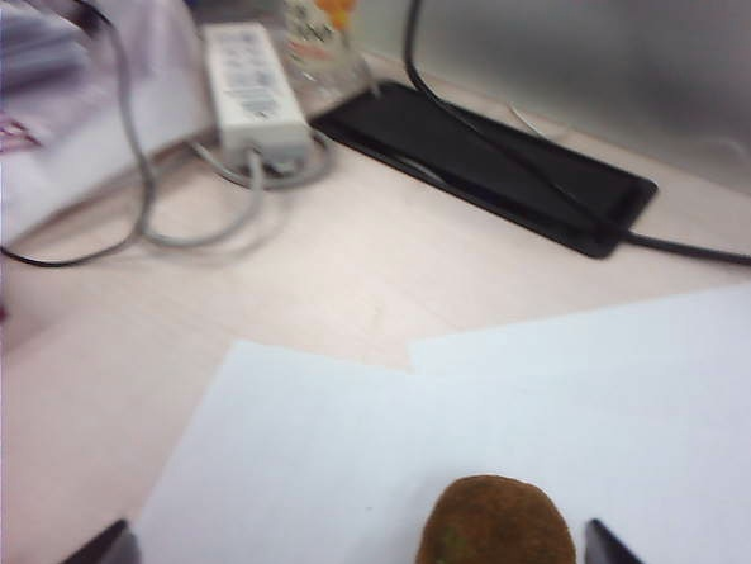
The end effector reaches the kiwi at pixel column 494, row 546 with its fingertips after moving 3.5 centimeters right, 8.6 centimeters down and 5.9 centimeters forward.
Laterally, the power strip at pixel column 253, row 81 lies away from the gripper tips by 12.1 centimeters left.
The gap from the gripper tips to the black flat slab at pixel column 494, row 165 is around 38.5 centimeters.
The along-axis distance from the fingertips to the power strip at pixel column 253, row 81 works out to 40.1 centimeters.
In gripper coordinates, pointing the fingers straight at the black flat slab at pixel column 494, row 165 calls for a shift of 6.5 centimeters right and 6.1 centimeters down.
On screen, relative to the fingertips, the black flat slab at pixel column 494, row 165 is higher.
